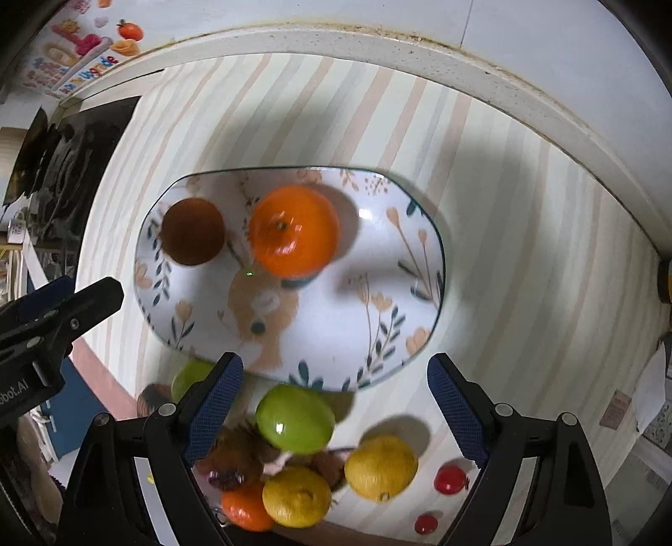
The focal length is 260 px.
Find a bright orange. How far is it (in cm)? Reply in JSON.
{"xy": [295, 232], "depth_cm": 14.9}
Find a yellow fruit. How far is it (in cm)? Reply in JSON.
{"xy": [381, 467], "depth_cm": 15.1}
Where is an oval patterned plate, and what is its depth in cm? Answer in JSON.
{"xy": [339, 330], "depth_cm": 19.3}
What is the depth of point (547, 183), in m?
0.168
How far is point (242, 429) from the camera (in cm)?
21.7
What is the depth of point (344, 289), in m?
0.192
